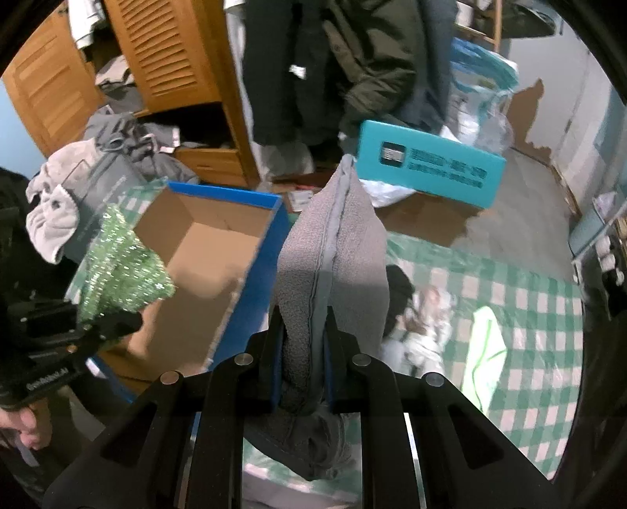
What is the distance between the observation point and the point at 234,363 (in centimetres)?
7.6

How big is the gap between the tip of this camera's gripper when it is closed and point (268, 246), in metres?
0.17

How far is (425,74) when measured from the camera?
34.8cm

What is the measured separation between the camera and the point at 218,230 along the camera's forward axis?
0.42 m

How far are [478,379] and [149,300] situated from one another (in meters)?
0.41

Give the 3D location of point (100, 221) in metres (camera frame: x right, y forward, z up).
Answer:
(-0.560, 0.491, 0.089)

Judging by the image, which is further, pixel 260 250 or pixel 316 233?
pixel 260 250

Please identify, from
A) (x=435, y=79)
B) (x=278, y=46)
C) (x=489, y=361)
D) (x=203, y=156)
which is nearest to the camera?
(x=489, y=361)

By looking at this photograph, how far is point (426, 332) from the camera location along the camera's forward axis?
26.5 centimetres

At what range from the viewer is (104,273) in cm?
11.4

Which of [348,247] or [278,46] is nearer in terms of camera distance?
[348,247]

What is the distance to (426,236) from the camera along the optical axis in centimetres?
63.9

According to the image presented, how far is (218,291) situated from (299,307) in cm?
28.9

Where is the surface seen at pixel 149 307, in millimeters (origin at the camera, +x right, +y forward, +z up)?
(-270, 356, -95)

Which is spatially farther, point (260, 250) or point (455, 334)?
point (455, 334)

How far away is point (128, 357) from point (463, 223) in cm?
83.2

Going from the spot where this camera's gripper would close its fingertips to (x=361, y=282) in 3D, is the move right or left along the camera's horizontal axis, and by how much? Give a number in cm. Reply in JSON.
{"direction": "right", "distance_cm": 3.4}

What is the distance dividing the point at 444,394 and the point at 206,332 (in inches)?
13.27

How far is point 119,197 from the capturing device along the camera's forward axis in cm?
53.1

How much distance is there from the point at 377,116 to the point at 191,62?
0.57 meters

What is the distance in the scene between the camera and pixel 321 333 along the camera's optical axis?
3.91 inches

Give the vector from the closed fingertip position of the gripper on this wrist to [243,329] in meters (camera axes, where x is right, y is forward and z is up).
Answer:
(-0.070, 0.135, -0.051)

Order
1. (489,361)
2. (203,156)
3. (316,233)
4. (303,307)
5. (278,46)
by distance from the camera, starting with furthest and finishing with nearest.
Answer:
(203,156) > (278,46) > (489,361) > (316,233) > (303,307)

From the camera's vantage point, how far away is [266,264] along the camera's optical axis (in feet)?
0.95

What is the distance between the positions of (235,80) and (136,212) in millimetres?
508

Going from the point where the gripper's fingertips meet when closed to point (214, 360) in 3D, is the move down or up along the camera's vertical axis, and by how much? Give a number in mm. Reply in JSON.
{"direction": "down", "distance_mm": 66}

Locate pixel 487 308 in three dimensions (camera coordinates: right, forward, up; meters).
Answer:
(0.291, 0.294, -0.088)
